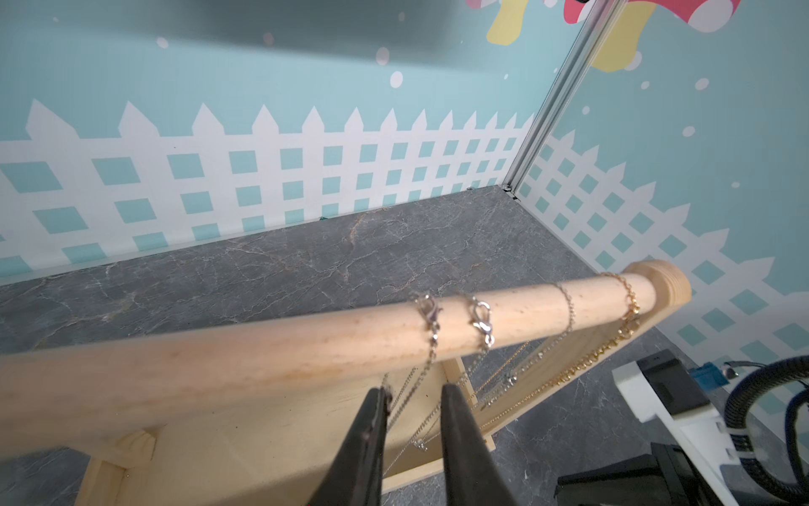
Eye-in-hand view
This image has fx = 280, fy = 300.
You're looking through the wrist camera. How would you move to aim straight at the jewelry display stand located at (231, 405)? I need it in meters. left 0.040 m; up 0.029 m
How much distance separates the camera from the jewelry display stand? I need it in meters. 0.064 m
